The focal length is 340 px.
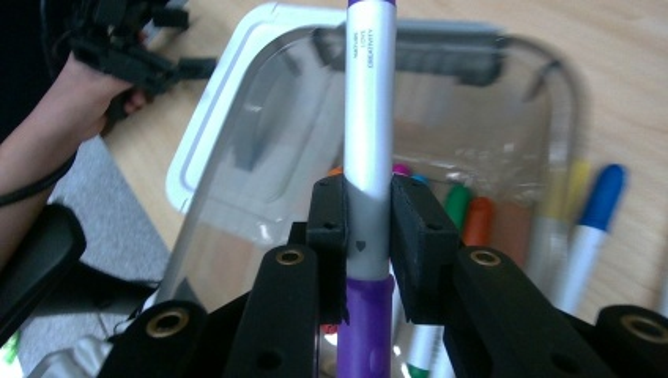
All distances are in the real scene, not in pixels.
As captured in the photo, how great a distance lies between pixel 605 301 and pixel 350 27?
23.7 centimetres

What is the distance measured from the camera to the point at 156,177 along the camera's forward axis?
1.208 ft

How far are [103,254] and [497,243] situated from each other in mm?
1341

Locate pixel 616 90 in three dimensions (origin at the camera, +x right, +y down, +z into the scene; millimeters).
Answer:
(206, -71, 247)

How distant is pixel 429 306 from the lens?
78mm

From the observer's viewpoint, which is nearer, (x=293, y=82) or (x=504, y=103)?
(x=504, y=103)

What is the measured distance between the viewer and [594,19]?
10.43 inches

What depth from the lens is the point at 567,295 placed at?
0.212 m

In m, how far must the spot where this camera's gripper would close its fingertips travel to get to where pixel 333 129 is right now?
0.201

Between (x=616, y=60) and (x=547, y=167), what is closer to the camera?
(x=547, y=167)

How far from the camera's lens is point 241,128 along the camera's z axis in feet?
0.638

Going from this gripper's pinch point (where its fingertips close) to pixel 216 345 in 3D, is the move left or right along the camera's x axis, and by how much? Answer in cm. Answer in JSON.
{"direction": "left", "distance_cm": 3.0}

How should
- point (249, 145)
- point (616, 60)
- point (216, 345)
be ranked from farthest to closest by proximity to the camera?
1. point (616, 60)
2. point (249, 145)
3. point (216, 345)

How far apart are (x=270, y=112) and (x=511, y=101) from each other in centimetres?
13.6

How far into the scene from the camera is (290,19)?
0.356m

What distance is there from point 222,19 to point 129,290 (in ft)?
1.430

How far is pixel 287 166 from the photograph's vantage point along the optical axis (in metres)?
0.310

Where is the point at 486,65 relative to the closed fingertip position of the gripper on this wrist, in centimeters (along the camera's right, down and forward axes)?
(6.3, -6.4, 4.8)

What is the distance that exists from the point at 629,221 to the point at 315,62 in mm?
227

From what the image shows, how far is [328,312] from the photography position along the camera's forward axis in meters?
0.081

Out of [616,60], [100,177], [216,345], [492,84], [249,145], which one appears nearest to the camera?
[216,345]

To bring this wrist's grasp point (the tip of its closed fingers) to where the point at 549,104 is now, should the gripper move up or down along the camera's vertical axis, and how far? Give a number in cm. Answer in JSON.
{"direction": "up", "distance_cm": 4.1}

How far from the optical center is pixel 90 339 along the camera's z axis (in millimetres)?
361

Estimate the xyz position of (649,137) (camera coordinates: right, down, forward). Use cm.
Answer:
(21.6, -3.5, 23.2)

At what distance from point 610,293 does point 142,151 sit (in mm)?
441

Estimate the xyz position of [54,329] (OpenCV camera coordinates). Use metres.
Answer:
(-0.955, 0.485, 1.163)

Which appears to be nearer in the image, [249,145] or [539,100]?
[539,100]
